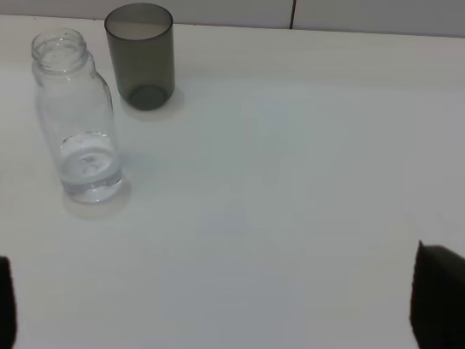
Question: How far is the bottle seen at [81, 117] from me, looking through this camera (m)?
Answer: It's about 0.395 metres away.

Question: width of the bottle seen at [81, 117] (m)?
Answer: It's about 0.056 metres across.

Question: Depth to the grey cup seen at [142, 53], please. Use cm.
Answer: About 49.0 centimetres.

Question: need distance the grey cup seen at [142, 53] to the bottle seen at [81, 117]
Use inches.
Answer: Straight line: 4.7 inches.

